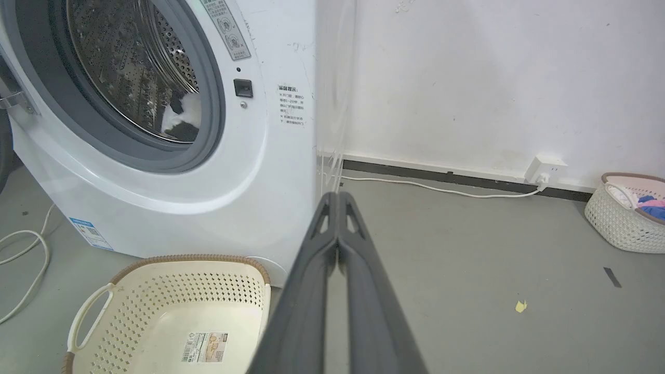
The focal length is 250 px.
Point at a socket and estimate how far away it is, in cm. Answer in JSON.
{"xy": [548, 165], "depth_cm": 81.9}
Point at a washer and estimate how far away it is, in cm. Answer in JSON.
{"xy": [174, 102], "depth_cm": 53.8}
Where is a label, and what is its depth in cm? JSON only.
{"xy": [220, 14], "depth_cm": 27.5}
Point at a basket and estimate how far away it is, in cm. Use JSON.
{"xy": [178, 323], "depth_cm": 53.8}
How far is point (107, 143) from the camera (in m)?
0.439
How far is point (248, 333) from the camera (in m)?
0.529
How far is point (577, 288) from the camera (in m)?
0.641
